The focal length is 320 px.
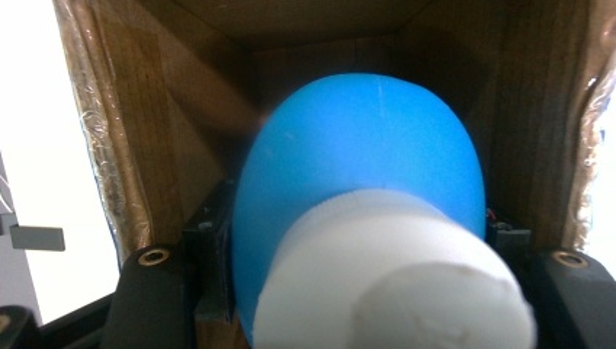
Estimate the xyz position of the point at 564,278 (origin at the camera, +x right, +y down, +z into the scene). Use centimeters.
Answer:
(4.9, 2.0, 6.0)

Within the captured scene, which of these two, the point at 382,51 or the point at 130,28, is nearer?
the point at 130,28

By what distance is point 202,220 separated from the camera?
0.262 ft

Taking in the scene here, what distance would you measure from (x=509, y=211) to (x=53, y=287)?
0.359m

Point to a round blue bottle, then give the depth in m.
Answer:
(363, 167), 0.070 m

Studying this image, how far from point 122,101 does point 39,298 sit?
1.070 ft

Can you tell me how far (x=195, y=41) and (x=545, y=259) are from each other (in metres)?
0.111

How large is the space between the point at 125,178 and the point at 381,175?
56 millimetres

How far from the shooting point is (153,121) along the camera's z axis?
7.9 cm

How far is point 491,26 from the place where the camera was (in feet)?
0.289

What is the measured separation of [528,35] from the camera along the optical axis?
0.073 metres

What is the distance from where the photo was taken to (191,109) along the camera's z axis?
0.095 meters

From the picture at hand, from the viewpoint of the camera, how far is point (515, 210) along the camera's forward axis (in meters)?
0.076

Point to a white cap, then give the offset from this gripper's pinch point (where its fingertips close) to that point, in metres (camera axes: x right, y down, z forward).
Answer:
(395,284), offset (0.004, 0.010, -0.065)

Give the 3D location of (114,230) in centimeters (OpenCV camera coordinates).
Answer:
(-4.1, 1.2, 6.7)

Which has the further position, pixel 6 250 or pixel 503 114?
pixel 6 250

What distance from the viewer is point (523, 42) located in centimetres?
7.5

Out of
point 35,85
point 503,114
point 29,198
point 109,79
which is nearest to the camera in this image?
point 109,79

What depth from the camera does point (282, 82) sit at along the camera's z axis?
0.706 feet
